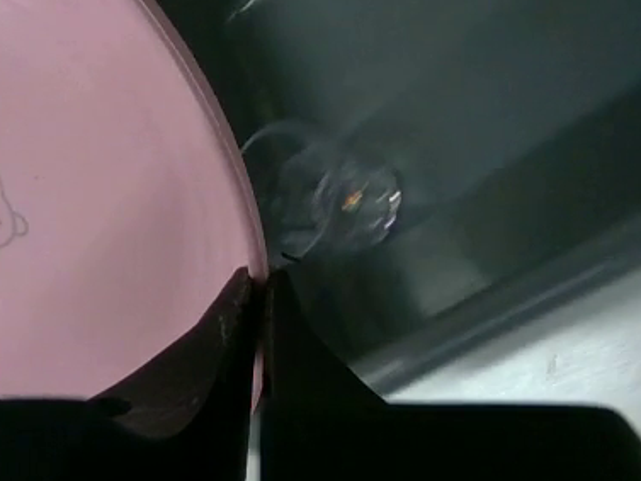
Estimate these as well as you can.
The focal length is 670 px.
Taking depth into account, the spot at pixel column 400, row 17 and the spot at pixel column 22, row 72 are 0.339m apart.
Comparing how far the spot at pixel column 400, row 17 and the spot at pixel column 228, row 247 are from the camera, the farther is the spot at pixel column 400, row 17.
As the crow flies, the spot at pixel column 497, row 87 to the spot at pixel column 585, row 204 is 0.090m.
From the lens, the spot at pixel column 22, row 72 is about 0.157m away.
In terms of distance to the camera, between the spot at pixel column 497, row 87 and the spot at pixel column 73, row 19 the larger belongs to the spot at pixel column 497, row 87.
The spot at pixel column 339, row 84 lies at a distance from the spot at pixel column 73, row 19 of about 0.348m.
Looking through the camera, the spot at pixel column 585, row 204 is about 0.383m away.
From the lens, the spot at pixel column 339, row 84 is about 0.477m away.
